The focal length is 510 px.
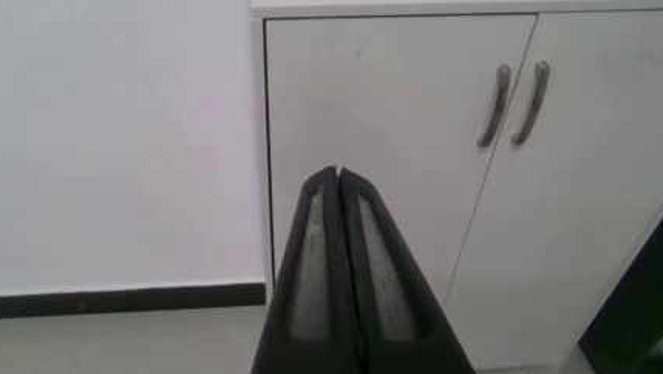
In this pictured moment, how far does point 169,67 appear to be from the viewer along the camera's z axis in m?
0.665

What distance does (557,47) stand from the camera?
0.441 m

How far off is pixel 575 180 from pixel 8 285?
0.934 metres

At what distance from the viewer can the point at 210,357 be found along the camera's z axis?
0.913 metres

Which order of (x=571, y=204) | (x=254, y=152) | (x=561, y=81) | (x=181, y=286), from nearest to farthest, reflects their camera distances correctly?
(x=561, y=81)
(x=571, y=204)
(x=254, y=152)
(x=181, y=286)

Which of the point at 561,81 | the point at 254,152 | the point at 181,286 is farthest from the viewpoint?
the point at 181,286

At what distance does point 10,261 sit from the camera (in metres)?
0.849

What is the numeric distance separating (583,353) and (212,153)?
0.783 m

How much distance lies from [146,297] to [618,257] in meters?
0.783

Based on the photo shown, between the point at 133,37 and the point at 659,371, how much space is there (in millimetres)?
1000

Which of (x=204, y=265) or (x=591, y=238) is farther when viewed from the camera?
(x=204, y=265)

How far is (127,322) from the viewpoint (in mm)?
951

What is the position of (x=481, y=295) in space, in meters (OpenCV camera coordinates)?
(0.193, 0.142, 0.668)

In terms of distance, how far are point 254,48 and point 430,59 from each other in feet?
0.477

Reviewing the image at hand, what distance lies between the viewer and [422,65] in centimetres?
42.9

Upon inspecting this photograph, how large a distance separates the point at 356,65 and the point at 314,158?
9.6 centimetres

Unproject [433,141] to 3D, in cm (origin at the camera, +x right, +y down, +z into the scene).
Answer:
(9.4, -4.3, 48.5)

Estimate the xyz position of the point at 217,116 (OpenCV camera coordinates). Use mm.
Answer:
(-165, -101, 723)

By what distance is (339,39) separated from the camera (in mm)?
399

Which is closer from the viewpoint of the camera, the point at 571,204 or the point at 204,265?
the point at 571,204

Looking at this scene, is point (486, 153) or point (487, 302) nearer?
point (486, 153)

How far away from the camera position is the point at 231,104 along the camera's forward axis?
2.341ft

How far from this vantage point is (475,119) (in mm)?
476
